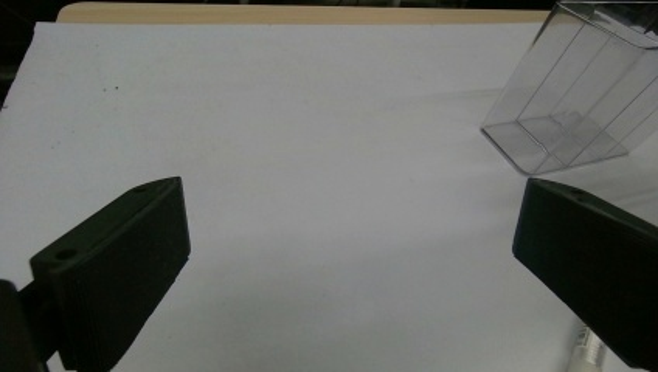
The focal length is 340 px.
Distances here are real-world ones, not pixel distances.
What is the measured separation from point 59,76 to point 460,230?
306 mm

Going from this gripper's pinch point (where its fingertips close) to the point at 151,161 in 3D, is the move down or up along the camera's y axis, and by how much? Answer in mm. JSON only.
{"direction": "up", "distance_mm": 21}

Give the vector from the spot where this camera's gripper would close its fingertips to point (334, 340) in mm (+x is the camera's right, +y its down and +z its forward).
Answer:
(-7, 66, 45)

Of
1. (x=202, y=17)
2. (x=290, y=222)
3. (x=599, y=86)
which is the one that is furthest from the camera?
(x=202, y=17)

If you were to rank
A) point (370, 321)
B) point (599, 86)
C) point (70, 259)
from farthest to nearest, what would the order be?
point (599, 86)
point (370, 321)
point (70, 259)

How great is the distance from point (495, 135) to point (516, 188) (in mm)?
58

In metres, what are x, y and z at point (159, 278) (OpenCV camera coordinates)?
(-0.040, 0.022, 0.079)

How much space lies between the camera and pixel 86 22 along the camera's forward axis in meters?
0.331

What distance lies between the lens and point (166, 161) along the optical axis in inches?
8.30

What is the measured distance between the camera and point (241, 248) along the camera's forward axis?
180 mm

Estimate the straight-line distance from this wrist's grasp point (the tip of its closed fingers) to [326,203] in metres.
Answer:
0.097

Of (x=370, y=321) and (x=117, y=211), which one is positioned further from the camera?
(x=370, y=321)

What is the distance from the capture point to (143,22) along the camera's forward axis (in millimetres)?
347

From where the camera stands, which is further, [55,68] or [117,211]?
[55,68]

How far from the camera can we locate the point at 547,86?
0.804 feet

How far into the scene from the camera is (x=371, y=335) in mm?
161

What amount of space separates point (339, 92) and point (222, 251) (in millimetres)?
174

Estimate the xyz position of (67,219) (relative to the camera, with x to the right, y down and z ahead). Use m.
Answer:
(-0.137, 0.018, 0.176)

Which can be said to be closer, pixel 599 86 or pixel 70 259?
pixel 70 259

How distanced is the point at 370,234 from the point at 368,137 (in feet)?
0.289

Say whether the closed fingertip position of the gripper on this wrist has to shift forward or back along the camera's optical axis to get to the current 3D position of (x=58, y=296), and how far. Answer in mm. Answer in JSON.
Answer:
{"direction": "back", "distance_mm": 58}

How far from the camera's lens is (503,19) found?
0.492 meters

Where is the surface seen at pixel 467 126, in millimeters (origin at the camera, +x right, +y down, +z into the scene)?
(121, -51, 288)

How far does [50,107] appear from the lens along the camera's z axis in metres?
0.226

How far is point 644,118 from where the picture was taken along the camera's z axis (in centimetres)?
25.1

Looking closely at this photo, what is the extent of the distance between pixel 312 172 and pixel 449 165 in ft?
0.343
